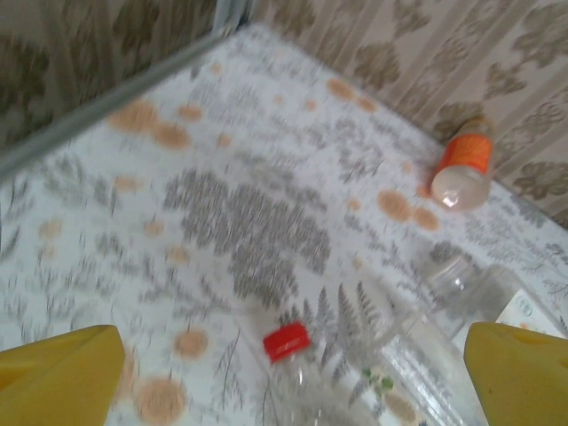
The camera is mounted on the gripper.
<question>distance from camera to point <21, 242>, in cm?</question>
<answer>23.5 centimeters</answer>
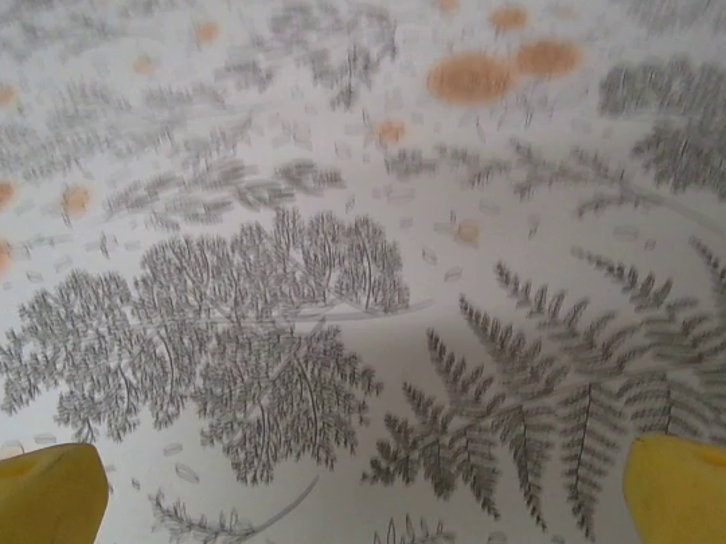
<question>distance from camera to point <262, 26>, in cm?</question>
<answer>30.0 centimeters</answer>
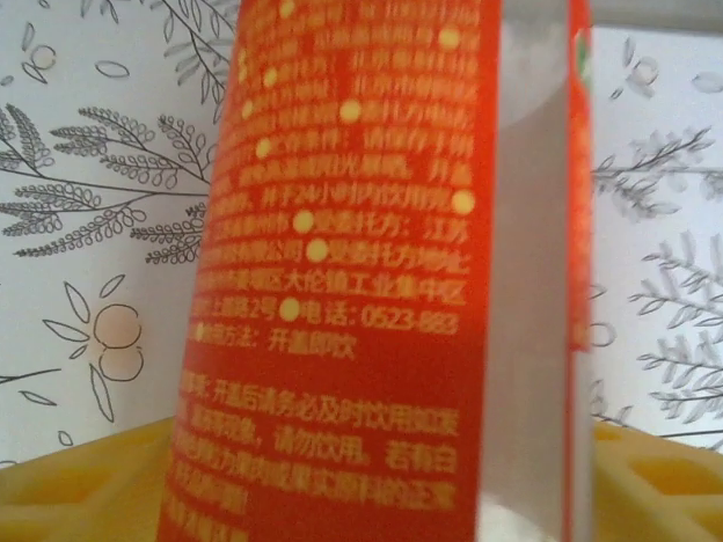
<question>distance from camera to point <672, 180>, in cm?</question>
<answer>11.0 centimeters</answer>
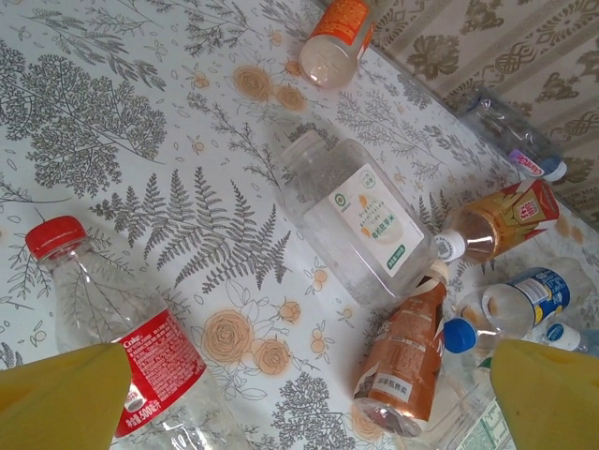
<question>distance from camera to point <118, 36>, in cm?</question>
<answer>30.8 centimeters</answer>
